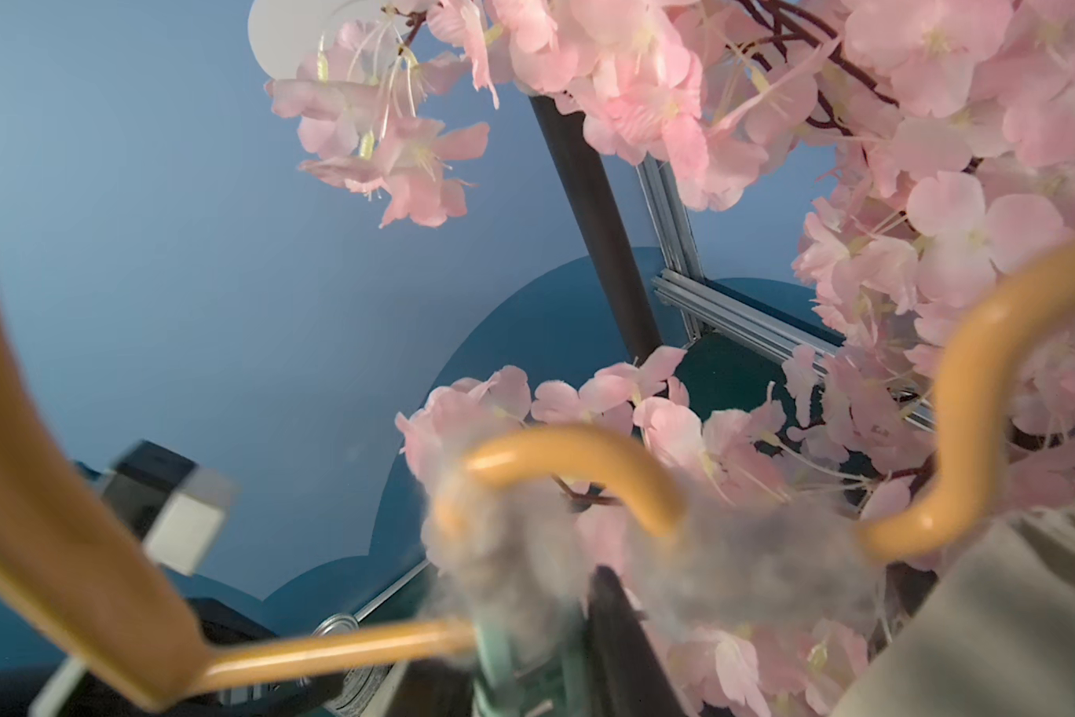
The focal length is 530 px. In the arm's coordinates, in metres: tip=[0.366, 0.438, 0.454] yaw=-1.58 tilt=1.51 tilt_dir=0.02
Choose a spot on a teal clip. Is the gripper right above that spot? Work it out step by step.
Teal clip: at (524, 698)
Going straight down, the gripper lands at: (523, 609)
Gap right in the image ≈ 0.003 m
Gap up in the image ≈ -0.017 m
Image right, in the arm's axes = (cos(yaw), sin(yaw)) = (cos(-1.58), sin(-1.58)) = (-0.009, -1.000)
Image up, in the arm's axes = (-sin(yaw), cos(yaw)) = (1.000, -0.009)
Move = gap right * image right + gap up * image up = 0.003 * (-0.009, -1.000) + (-0.017) * (1.000, -0.009) = (-0.017, -0.003) m
Target = tip + move = (0.366, 0.438) + (-0.017, -0.003) = (0.349, 0.435) m
Length of the move = sqrt((-0.017)^2 + (-0.003)^2) = 0.017 m
Lined up (within 0.02 m)? 0.017 < 0.02, so yes
